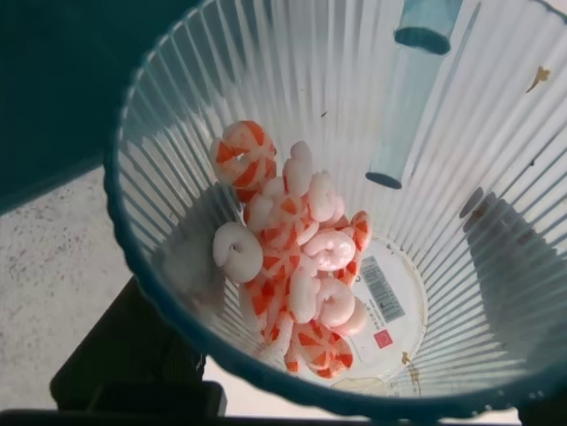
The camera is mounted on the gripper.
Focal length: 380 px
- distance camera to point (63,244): 27cm
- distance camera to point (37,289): 27cm
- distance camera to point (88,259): 30cm
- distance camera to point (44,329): 30cm
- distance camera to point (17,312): 26cm
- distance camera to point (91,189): 26cm
